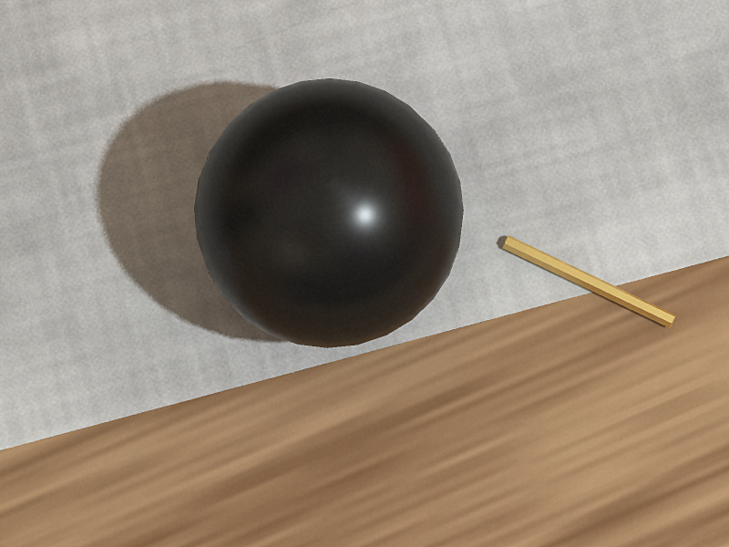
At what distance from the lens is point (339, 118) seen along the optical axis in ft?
1.789

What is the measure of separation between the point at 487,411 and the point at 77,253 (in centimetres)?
11.5

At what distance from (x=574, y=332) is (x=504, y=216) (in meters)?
0.036

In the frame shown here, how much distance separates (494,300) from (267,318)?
2.84 inches

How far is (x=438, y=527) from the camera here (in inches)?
23.04

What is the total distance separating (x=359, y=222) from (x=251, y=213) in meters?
0.026

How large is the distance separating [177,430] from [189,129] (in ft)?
0.266

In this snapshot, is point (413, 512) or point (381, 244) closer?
point (381, 244)

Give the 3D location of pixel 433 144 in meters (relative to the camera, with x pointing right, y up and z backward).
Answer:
(0.017, 0.031, -0.556)

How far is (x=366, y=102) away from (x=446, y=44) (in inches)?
2.79

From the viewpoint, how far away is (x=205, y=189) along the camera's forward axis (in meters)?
0.557

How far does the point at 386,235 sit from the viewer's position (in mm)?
541

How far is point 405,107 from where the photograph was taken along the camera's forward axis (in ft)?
1.839

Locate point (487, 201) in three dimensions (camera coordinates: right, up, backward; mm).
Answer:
(33, 19, -605)

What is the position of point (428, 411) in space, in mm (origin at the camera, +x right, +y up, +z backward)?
(17, -36, -592)

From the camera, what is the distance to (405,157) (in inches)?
21.49

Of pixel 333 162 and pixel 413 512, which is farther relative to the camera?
pixel 413 512

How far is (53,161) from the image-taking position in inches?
23.98

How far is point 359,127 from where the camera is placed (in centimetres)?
54.5

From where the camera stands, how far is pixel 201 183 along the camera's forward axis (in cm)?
56.0

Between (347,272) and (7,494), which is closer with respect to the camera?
(347,272)
